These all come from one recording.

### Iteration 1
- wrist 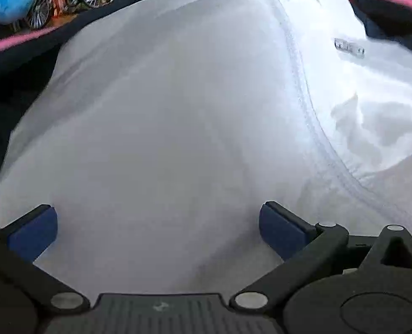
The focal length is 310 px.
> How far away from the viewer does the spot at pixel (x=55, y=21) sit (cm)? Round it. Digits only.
40
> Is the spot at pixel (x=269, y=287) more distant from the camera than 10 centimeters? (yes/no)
No
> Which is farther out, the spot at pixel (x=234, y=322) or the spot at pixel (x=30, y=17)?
spot at pixel (x=30, y=17)
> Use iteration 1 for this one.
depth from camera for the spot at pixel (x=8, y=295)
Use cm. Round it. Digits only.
5
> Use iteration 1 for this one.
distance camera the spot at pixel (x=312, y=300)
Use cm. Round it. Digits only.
6

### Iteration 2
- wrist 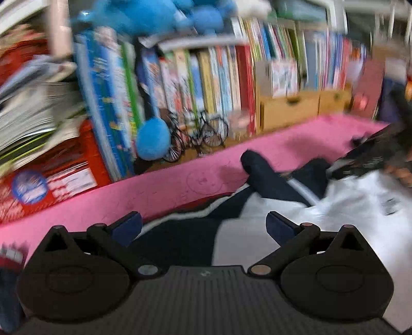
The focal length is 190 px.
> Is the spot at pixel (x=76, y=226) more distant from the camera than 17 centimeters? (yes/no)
Yes
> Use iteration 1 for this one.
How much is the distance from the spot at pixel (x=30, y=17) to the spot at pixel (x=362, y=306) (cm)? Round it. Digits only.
48
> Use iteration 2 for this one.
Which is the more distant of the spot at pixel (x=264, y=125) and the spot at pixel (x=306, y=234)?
spot at pixel (x=264, y=125)
